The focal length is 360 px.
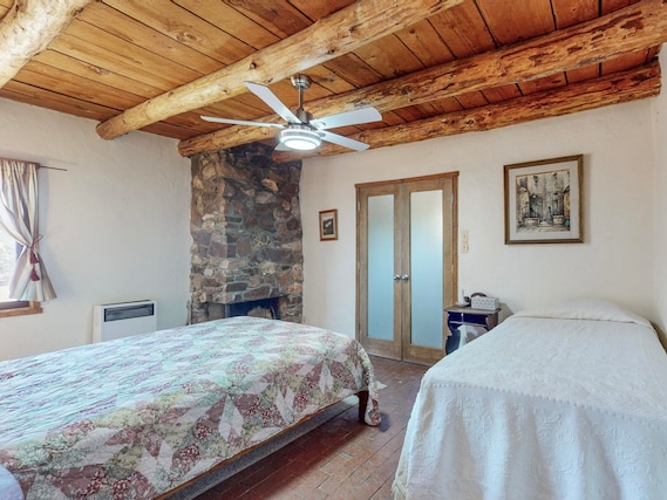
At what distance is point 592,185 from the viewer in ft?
10.4

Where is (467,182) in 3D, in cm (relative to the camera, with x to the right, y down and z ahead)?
(140, -71, 380)

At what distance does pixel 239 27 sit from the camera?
6.98 ft

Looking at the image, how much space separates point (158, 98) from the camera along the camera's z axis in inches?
120

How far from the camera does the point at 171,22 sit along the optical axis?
6.87 ft

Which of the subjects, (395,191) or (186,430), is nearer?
(186,430)

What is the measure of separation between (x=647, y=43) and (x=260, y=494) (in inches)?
128

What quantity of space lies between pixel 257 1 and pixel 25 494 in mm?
2303

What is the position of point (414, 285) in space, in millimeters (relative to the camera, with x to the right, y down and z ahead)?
(930, 404, 4175)

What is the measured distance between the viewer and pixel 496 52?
2.37m

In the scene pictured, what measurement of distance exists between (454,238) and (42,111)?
4164mm

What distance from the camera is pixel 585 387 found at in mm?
1450

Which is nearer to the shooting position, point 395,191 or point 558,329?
point 558,329

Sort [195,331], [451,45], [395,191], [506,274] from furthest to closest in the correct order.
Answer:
[395,191] → [506,274] → [195,331] → [451,45]

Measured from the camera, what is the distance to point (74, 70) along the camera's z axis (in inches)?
104

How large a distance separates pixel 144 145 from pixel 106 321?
194 centimetres

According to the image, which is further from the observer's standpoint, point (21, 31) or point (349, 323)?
point (349, 323)

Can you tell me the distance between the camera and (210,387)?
1.83m

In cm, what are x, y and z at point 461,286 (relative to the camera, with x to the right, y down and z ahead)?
(135, 38, 383)

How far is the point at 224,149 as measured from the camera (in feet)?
13.6

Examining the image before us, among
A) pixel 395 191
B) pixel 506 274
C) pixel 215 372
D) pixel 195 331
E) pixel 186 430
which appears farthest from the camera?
pixel 395 191

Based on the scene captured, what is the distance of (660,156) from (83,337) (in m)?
5.21

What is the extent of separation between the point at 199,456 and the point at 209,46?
2356mm
